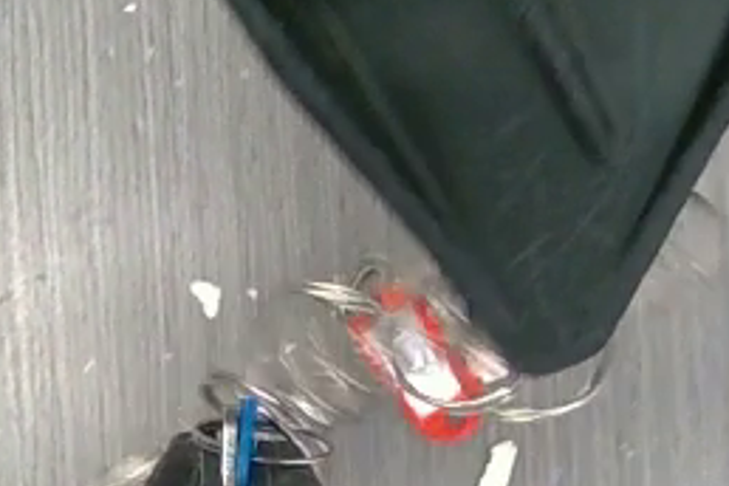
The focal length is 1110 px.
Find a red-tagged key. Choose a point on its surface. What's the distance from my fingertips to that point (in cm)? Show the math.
Where the fingertips would meet: pixel (236, 462), depth ≈ 14.9 cm
Red-tagged key: pixel (402, 343), depth ≈ 31.1 cm
Ahead = object depth - fingertip depth = 31.1 - 14.9 = 16.2 cm
Right of the fingertips ≈ 4.4 cm
Down from the fingertips ≈ -1.4 cm
Total distance = √(ahead² + right² + down²) = √(16.2² + 4.4² + (-1.4)²) = 16.8 cm
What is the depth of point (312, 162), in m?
0.313
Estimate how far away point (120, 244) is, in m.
0.308
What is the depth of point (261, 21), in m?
0.104
